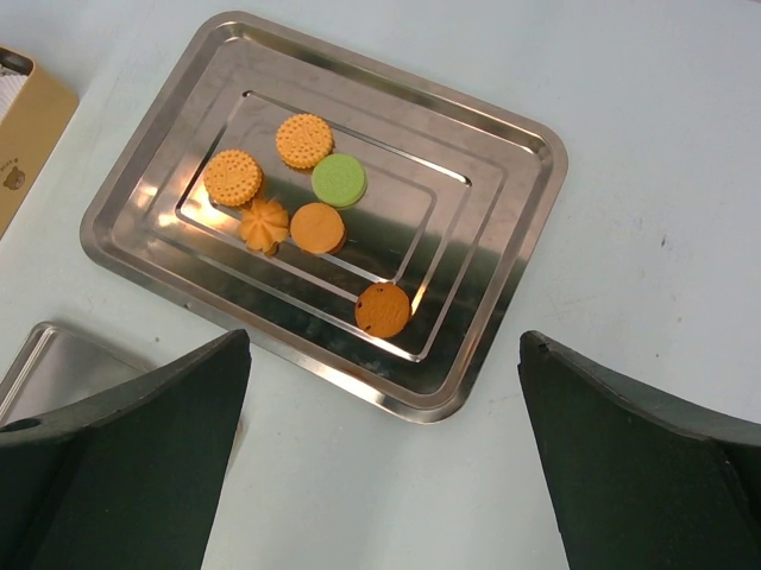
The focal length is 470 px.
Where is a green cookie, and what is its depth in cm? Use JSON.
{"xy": [339, 178], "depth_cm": 38.0}
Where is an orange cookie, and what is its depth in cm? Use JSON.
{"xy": [304, 137], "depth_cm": 38.6}
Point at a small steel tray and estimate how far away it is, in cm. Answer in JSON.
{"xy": [466, 175], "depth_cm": 38.2}
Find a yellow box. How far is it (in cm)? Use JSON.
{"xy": [38, 115], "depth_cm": 39.1}
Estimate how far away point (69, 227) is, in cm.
39.8
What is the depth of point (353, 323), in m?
0.362
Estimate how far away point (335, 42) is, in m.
0.417
